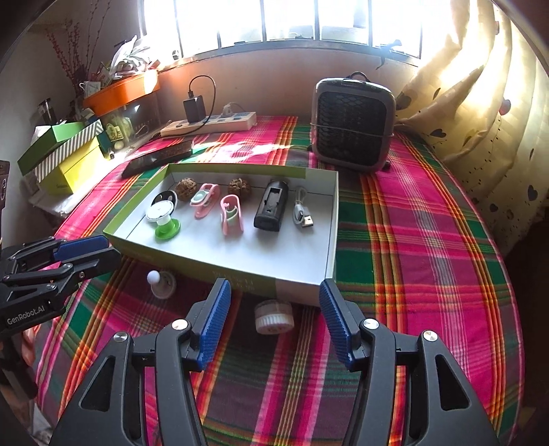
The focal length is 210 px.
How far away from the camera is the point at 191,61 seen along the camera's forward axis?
0.460 metres

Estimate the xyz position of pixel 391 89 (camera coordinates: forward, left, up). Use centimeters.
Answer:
(38.5, -30.0, 35.8)

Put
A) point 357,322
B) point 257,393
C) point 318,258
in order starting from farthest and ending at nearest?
point 318,258
point 257,393
point 357,322

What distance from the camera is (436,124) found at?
34.1 cm

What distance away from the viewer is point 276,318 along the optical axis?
0.129m

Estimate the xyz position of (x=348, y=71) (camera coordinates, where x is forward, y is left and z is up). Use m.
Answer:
(0.394, -0.188, 0.397)

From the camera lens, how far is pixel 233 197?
23.2 centimetres

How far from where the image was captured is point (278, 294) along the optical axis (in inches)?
6.03

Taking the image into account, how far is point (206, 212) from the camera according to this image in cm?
24.0

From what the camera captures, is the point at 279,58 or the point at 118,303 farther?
the point at 279,58

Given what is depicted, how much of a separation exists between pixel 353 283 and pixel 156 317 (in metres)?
0.176

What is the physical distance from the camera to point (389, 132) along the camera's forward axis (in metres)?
0.227

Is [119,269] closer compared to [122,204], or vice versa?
[119,269]

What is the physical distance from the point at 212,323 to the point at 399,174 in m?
0.334

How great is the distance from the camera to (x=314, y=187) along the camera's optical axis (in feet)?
0.805

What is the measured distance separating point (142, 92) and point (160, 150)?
0.281 m

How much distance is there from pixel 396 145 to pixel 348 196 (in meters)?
0.251

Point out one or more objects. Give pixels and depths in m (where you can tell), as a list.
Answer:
- shallow cardboard tray [331,219]
- coiled white USB cable [302,211]
- grey fan heater [353,124]: 0.239 m
- plaid-covered worktop [428,247]: 0.185 m
- short white ribbed roll [274,316]: 0.130 m
